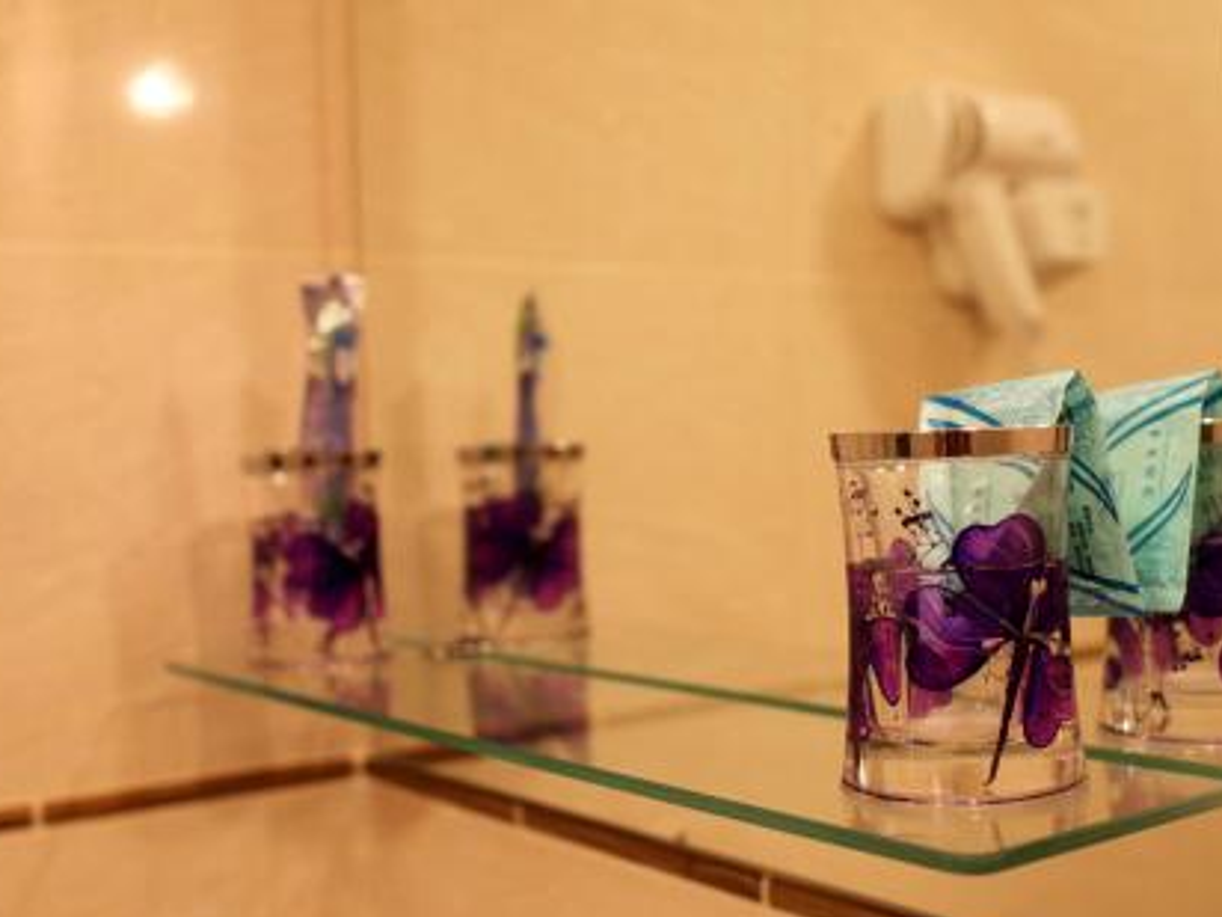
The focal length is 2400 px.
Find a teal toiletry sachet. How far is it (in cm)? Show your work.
Position in the image: (1084, 479)
Opposite edges: (1003, 381), (1143, 609)
Size in pixels = sqrt((1143 - 1003)^2 + (609 - 381)^2) = 268 px
True size: about 7.8 cm
Depth = focal length * true size / size in pixels = 2400 * 7.8 / 268 = 69.9 cm
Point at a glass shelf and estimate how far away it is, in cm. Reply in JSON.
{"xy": [716, 752], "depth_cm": 82.7}
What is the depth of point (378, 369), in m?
1.085
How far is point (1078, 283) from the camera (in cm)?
78.3
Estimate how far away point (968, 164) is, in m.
0.818
